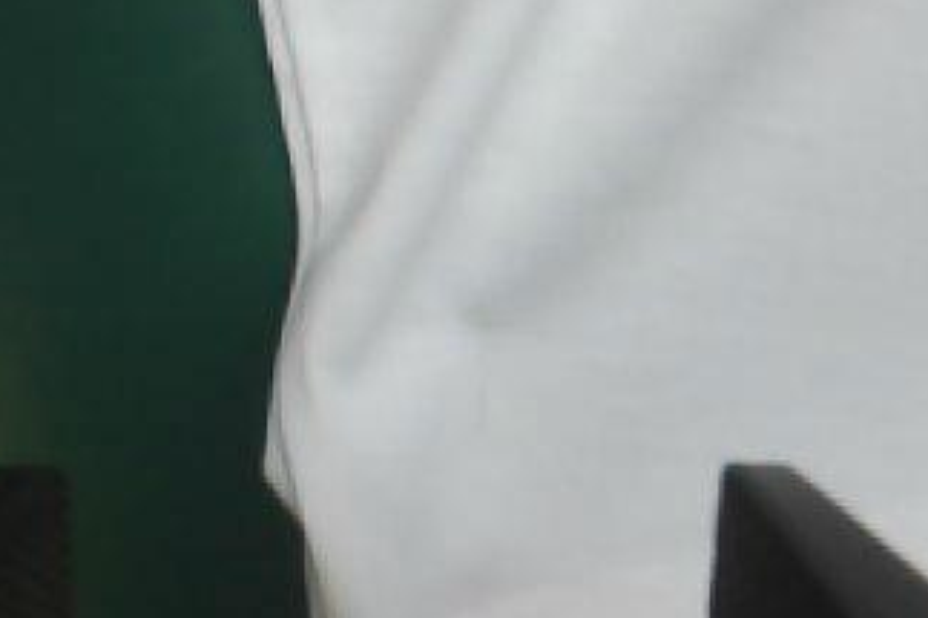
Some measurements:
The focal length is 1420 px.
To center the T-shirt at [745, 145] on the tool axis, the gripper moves 0.054 meters right and 0.002 meters up.
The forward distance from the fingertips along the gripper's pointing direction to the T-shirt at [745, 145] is 0.103 meters.
